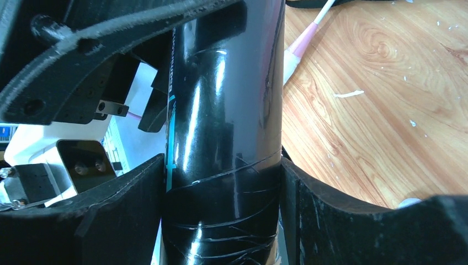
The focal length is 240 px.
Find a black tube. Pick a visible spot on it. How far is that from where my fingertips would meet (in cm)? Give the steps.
Where the fingertips would meet: at (222, 159), depth ~ 14.9 cm
Black tube: at (221, 201), depth ~ 10.4 cm
Forward = object depth - fingertip depth = 10.4 - 14.9 = -4.5 cm
Right of the fingertips ~ 0.2 cm
Down from the fingertips ~ 1.3 cm
Straight-line distance = sqrt(forward**2 + right**2 + down**2) = sqrt((-4.5)**2 + 0.2**2 + 1.3**2) = 4.7 cm
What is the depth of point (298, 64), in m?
0.324
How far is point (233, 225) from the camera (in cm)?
10.5
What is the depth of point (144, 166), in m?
0.117
